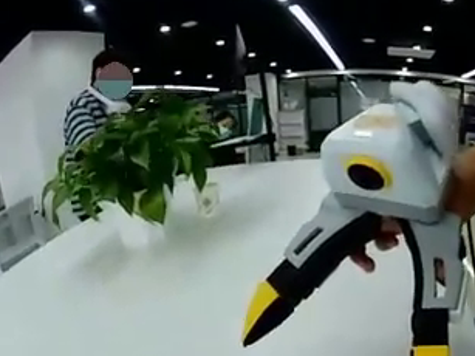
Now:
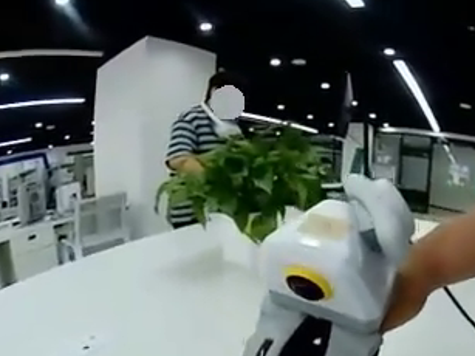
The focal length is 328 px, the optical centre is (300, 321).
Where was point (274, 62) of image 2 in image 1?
[164, 29]
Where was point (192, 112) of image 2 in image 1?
[82, 97]
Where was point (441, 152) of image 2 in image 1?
[349, 89]
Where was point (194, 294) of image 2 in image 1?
[95, 293]
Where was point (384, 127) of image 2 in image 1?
[287, 73]
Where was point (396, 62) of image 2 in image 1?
[291, 7]
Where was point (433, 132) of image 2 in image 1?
[338, 70]
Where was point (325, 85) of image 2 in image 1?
[220, 42]
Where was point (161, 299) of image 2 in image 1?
[64, 307]
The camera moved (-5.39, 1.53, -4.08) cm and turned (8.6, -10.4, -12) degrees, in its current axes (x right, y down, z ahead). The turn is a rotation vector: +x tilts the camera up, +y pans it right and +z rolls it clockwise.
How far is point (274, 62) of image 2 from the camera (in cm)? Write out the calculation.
In image 1: (164, 29)
Lens distortion: too large to triangulate
Depth by eye ≈ 327.1 cm
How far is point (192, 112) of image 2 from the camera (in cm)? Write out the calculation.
In image 1: (82, 97)
Lens distortion: too large to triangulate
Depth by eye ≈ 128.9 cm
